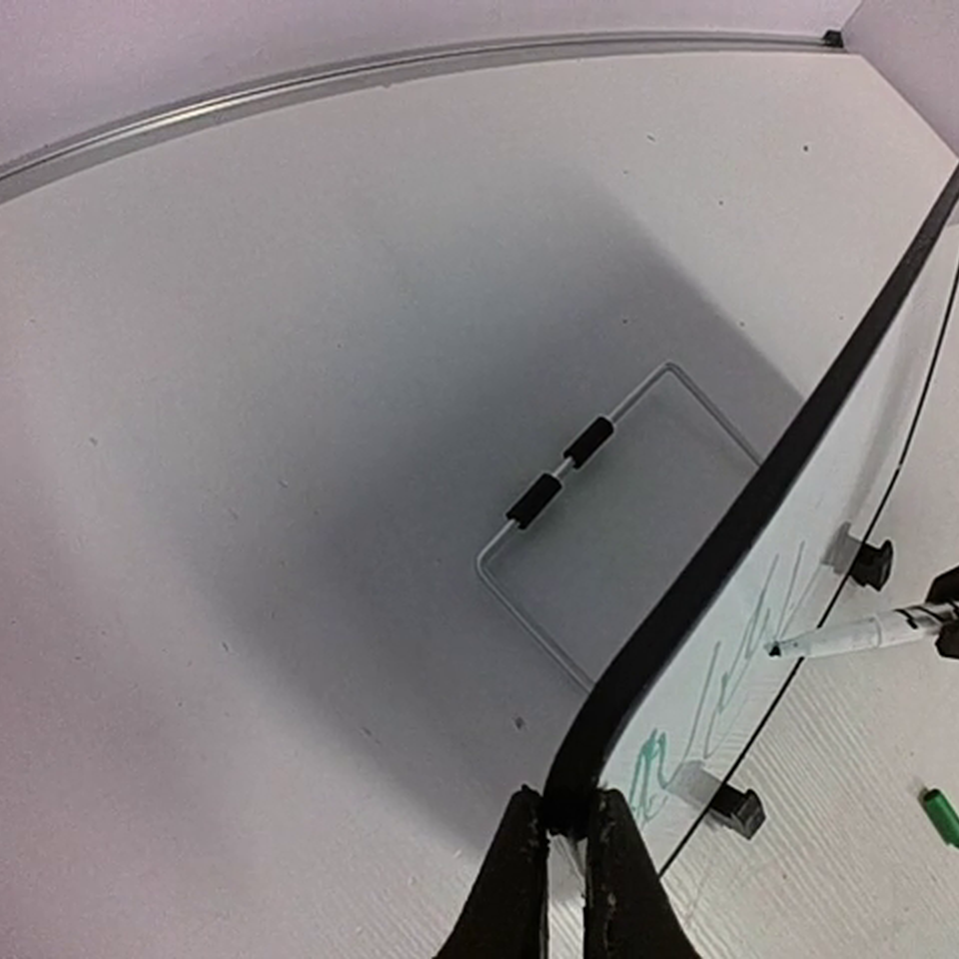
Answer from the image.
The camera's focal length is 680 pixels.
To aim directly at the cap located at x=946, y=818, the end effector must shift, in its own camera frame, down.
The lateral correction needed for the cap located at x=946, y=818 is to the right.
The left-right offset of the marker located at x=862, y=636 with respect to the end effector is 8.1 centimeters to the right.
